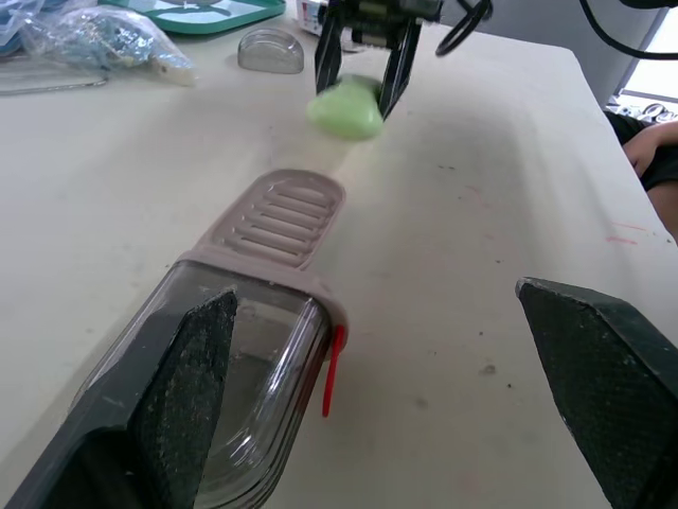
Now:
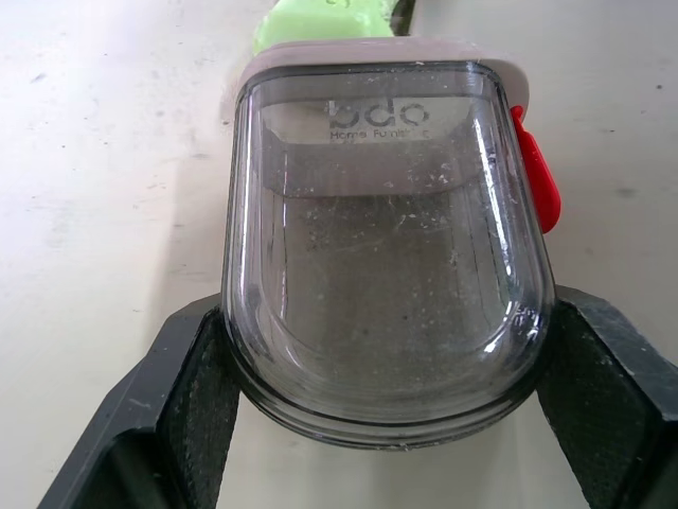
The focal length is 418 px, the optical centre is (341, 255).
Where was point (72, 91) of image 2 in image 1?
[85, 216]
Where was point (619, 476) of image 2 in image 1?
on the gripper
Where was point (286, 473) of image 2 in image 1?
out of view
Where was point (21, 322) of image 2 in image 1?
out of view
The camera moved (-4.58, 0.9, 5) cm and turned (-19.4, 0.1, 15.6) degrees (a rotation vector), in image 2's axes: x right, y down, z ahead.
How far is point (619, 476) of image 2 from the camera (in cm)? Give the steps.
Match in image 1: it moves with the camera, so can't triangulate
Depth ≈ 6.4 cm
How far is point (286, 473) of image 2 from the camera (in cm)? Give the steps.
Match in image 1: out of view, so can't triangulate
Depth ≈ 9.4 cm
